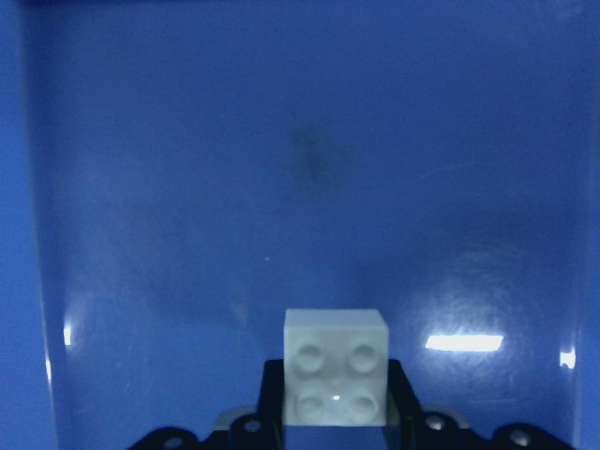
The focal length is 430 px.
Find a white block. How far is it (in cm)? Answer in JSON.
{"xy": [334, 347], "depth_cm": 13.3}
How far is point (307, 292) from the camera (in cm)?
17.8
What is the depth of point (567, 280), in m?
0.175
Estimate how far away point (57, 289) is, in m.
0.181
